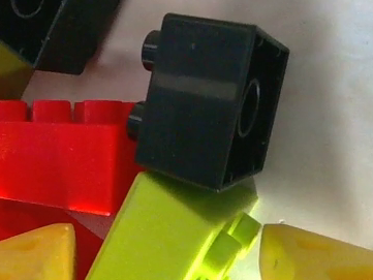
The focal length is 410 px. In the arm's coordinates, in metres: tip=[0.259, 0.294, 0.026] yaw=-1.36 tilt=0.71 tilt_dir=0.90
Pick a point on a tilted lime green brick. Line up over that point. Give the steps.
Tilted lime green brick: pixel (157, 273)
Where the gripper would land: (170, 244)
Error right in the picture ≈ 0.006 m, ignoring height (the point only appears left of the landing spot because of the viewpoint)
Error up in the picture ≈ 0.000 m
Picture right, in the arm's axes = (cos(yaw), sin(yaw)) = (cos(-1.36), sin(-1.36)) = (0.209, -0.978)
Picture up, in the arm's axes = (-sin(yaw), cos(yaw)) = (0.978, 0.209)
Move = error right × picture right + error up × picture up = 0.006 × (0.209, -0.978) + 0.000 × (0.978, 0.209) = (0.001, -0.006) m
New position = tip + move = (0.259, 0.294) + (0.001, -0.006) = (0.260, 0.288) m
Length of the move = √(0.001² + (-0.006)²) = 0.006 m
Already lined up (within 0.02 m)? 0.006 < 0.02, so yes
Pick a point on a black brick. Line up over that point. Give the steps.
Black brick: pixel (209, 97)
Where the gripper would land: (170, 244)
Error right in the picture ≈ 0.016 m
Error up in the picture ≈ 0.033 m
Picture right, in the arm's axes = (cos(yaw), sin(yaw)) = (cos(-1.36), sin(-1.36)) = (0.209, -0.978)
Picture up, in the arm's axes = (-sin(yaw), cos(yaw)) = (0.978, 0.209)
Move = error right × picture right + error up × picture up = 0.016 × (0.209, -0.978) + 0.033 × (0.978, 0.209) = (0.036, -0.009) m
New position = tip + move = (0.259, 0.294) + (0.036, -0.009) = (0.295, 0.285) m
Length of the move = √(0.036² + (-0.009)²) = 0.037 m
Already lined up (within 0.02 m)? 0.037 ≥ 0.02, so no
